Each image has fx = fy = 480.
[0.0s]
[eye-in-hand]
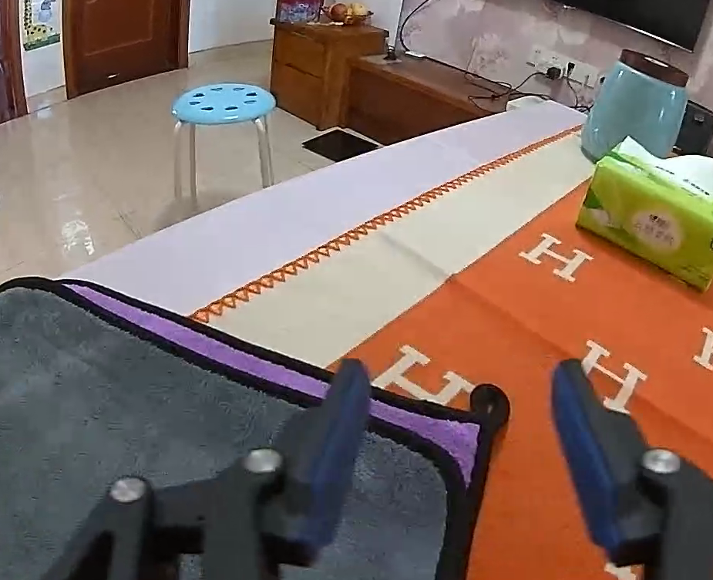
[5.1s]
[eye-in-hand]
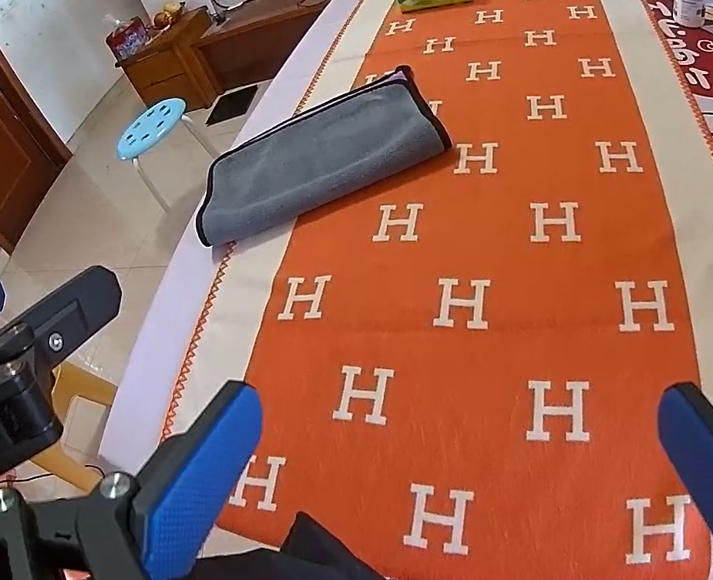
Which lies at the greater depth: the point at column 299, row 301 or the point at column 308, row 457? The point at column 299, row 301
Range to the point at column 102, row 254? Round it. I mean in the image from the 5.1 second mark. 210 cm
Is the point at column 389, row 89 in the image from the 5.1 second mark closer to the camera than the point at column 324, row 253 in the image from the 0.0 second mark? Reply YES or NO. NO
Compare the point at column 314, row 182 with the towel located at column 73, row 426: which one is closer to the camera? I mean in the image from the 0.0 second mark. The towel located at column 73, row 426
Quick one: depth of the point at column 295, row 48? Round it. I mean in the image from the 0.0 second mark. 215 cm
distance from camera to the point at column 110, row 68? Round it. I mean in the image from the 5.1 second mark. 328 cm
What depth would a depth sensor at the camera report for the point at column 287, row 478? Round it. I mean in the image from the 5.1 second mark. 35 cm
